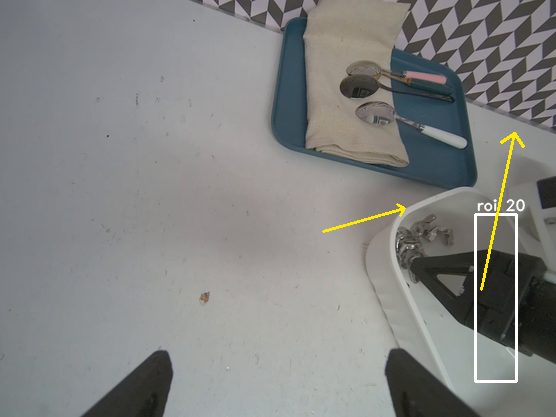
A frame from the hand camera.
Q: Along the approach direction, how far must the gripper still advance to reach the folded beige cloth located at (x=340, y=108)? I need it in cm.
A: 28.4
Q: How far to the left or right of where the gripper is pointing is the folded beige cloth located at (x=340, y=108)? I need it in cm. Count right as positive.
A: +11.2
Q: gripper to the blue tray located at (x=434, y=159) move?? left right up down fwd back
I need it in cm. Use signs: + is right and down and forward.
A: +26.5, -0.1, +28.9
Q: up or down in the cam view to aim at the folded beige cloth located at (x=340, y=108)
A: up
